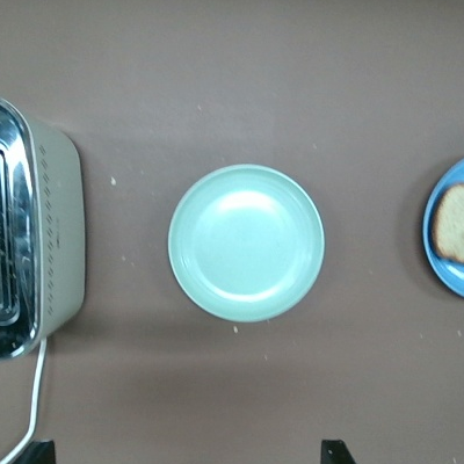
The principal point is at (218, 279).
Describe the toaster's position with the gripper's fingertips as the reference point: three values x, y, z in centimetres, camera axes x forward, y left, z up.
(23.3, 18.0, 16.0)

